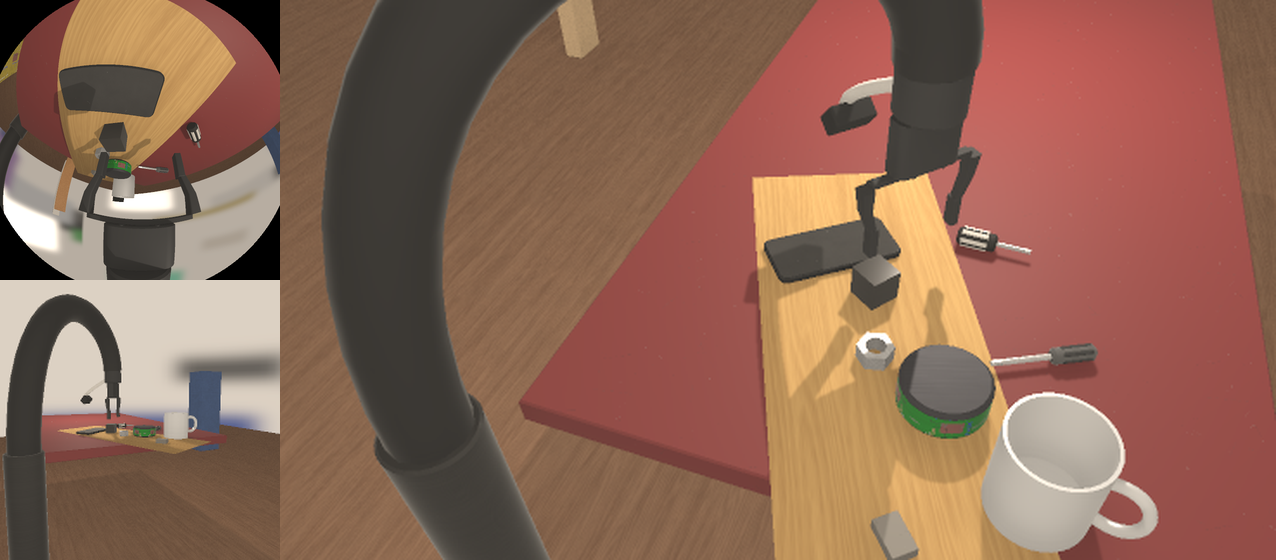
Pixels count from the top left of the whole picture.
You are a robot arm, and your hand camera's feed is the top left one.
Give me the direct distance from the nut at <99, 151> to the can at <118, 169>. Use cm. It's about 7 centimetres.
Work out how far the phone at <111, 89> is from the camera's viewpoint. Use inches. That's 4 inches.
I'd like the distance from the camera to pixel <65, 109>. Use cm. Pixel <65, 109> sits about 13 centimetres away.
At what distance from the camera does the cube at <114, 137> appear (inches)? About 5 inches.
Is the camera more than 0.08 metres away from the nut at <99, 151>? yep
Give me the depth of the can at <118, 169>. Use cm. It's 23 centimetres away.
